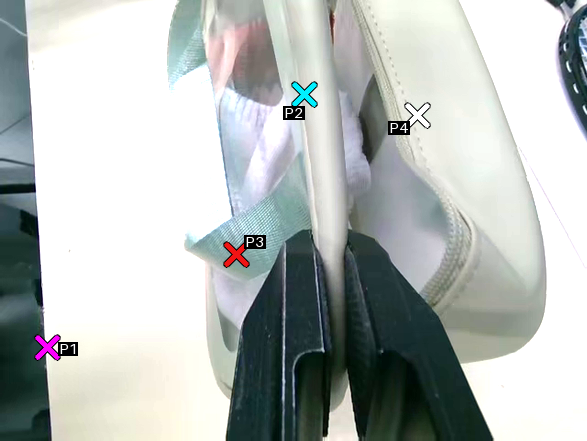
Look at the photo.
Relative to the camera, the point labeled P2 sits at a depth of 3.4 inches.
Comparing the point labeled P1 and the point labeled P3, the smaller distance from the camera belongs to the point labeled P3.
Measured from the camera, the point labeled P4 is 4.4 inches away.
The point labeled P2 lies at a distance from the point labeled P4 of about 1.7 inches.
